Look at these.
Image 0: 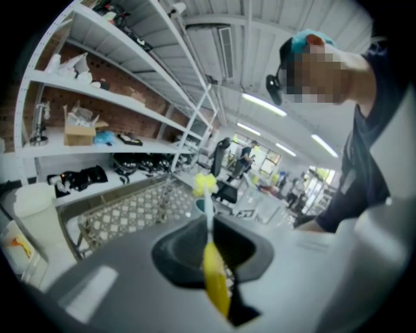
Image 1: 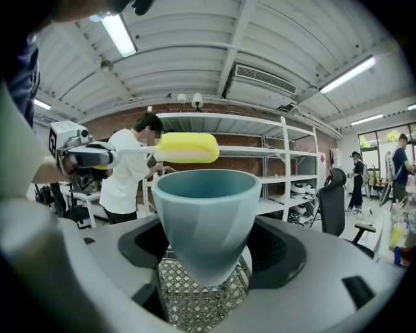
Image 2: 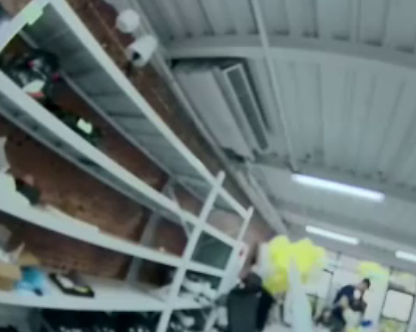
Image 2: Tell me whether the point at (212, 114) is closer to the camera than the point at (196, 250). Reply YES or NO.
YES.
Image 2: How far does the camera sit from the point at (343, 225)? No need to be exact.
4.1 m.
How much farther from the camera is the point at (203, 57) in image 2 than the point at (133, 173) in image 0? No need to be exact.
1.2 m.
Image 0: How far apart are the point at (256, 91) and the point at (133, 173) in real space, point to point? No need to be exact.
3.3 m.
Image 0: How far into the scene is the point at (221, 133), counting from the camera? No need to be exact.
5.5 m.
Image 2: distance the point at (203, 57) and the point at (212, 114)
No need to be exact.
0.6 m.
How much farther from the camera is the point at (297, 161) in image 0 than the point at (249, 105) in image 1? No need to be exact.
3.0 m.
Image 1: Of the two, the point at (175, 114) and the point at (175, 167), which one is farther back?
The point at (175, 167).
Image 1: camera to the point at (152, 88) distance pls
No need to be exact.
1.6 m.
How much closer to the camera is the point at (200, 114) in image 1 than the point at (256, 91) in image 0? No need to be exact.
1.0 m.
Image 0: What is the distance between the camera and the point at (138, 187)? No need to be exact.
0.4 m.
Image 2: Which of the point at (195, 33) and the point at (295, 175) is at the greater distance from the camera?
The point at (295, 175).
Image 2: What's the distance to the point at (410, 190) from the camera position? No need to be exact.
2.3 m.
